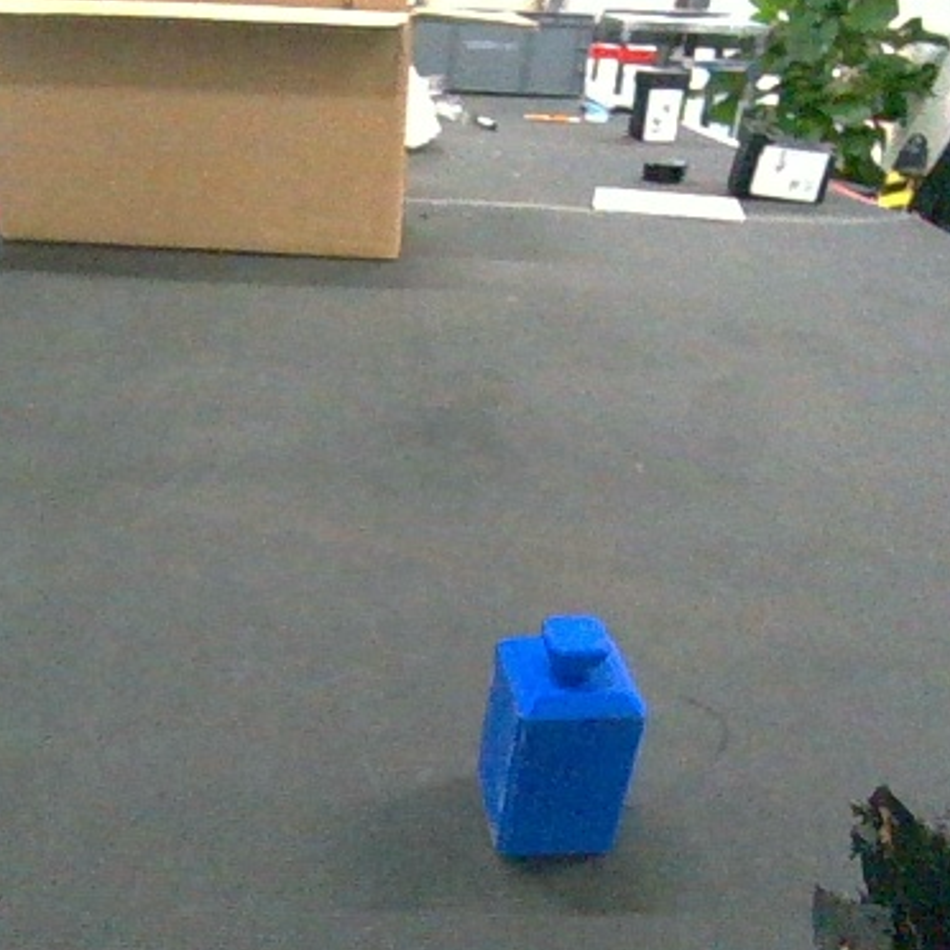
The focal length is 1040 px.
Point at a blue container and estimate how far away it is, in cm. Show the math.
Position in the image: (565, 716)
Edges: (486, 726), (638, 749)
Apparent size = √((638 - 486)² + (749 - 726)²) = 154 px
Physical size ≈ 5.6 cm
Depth = focal length · physical size / apparent size = 1040 · 5.6 / 154 = 37.8 cm
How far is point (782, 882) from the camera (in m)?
0.387
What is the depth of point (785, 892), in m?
0.382
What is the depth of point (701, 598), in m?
0.560
